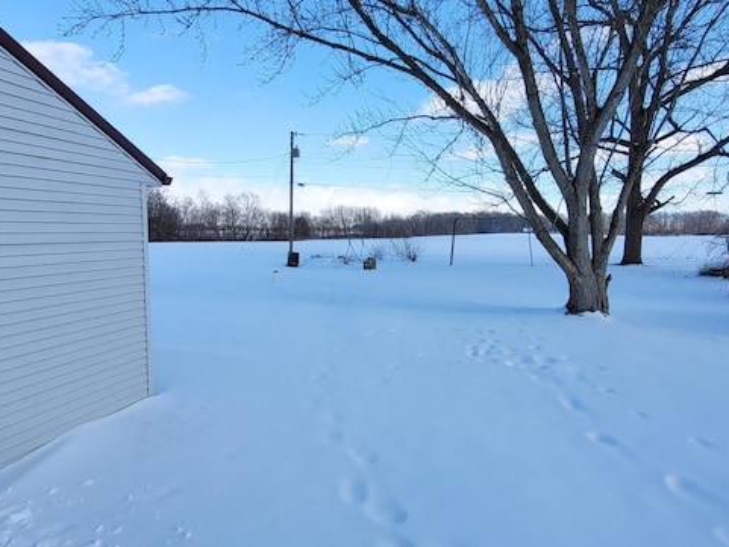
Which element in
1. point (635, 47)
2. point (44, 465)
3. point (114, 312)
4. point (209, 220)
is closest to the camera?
point (44, 465)

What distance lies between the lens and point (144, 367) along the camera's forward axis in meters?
4.76

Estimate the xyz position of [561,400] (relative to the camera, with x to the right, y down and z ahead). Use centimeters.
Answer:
(179, 115, 417)

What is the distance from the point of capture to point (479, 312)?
8.65 metres

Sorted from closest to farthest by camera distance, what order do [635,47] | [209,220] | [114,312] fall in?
[114,312] → [635,47] → [209,220]

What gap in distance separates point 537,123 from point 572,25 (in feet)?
4.61

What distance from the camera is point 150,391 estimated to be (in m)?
4.81

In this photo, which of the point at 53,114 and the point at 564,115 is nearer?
the point at 53,114

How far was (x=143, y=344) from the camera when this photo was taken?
4766 mm

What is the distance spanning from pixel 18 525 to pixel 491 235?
4197 cm

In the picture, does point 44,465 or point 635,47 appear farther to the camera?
point 635,47

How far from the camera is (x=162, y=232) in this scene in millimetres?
52020

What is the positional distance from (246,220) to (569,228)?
206ft

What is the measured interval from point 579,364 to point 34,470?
5.01m

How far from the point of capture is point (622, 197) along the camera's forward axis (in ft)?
24.7

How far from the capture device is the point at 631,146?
818cm

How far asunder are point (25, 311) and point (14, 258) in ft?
1.28

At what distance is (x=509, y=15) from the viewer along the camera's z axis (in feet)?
23.1

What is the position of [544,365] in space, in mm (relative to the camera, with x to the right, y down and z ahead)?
(2042, 1042, 5222)

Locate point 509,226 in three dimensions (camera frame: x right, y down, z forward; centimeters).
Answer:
(1371, -440, 4361)

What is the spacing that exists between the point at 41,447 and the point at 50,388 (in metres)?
0.43

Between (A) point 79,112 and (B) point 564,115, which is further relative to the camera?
(B) point 564,115

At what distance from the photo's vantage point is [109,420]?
165 inches
